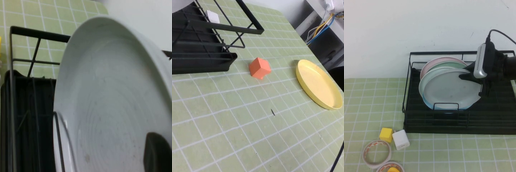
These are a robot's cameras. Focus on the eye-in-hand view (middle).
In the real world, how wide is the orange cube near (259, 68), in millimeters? Around 55 mm, I'd say.
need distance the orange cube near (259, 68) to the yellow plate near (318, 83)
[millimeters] Around 319 mm, point to point.
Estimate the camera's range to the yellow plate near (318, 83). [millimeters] 949 mm, roughly.
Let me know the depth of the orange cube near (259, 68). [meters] About 0.702 m from the camera.
